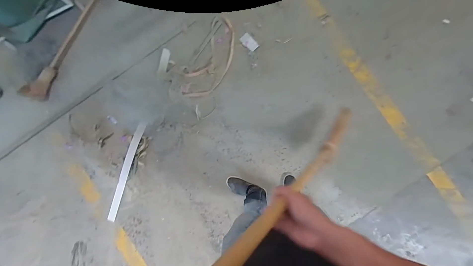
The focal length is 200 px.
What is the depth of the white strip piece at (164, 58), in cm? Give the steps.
Edge pixels: (166, 48), (161, 72)
Actual size ≈ 15.6 cm
Size in the image = √((166 - 161)² + (72 - 48)²) = 25 px
Distance from the camera = focal length × actual size / size in the image = 200 × 15.6 / 25 = 124.8 cm
